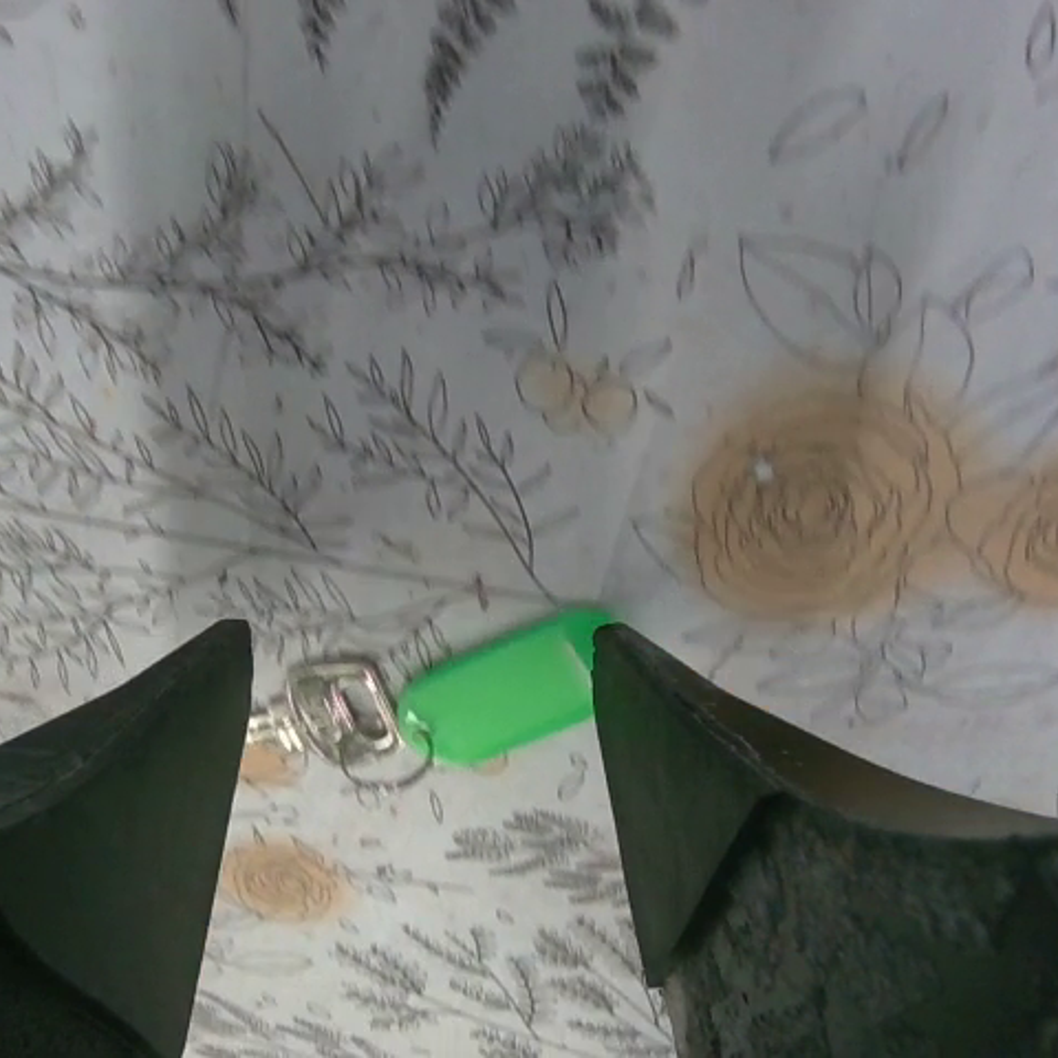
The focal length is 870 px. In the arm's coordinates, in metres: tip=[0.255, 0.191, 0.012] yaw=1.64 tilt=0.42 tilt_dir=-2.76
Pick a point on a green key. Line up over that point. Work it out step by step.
Green key: pixel (501, 688)
Where the gripper would land: (427, 620)
Offset right in the picture ≈ 0.014 m
Offset up in the picture ≈ -0.012 m
Picture right, in the arm's axes = (cos(yaw), sin(yaw)) = (cos(1.64), sin(1.64)) = (-0.069, 0.998)
Picture up, in the arm's axes = (-sin(yaw), cos(yaw)) = (-0.998, -0.069)
Move = offset right × picture right + offset up × picture up = 0.014 × (-0.069, 0.998) + (-0.012) × (-0.998, -0.069) = (0.011, 0.015) m
New position = tip + move = (0.255, 0.191) + (0.011, 0.015) = (0.266, 0.206) m
Length of the move = √(0.011² + 0.015²) = 0.019 m
Already lined up (within 0.02 m)? 0.019 < 0.02, so yes
